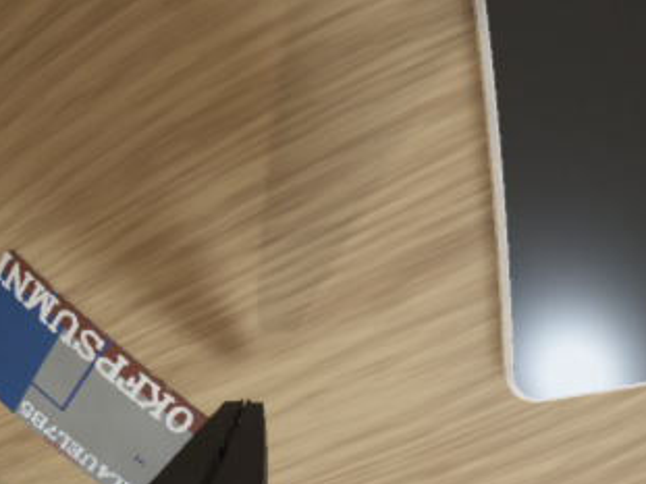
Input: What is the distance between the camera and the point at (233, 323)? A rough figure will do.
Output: roughly 16 centimeters
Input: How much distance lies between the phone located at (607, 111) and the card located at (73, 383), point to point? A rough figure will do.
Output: roughly 17 centimeters
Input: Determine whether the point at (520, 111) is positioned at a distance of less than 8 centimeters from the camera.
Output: nope
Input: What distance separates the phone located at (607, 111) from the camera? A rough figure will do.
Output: roughly 13 centimeters
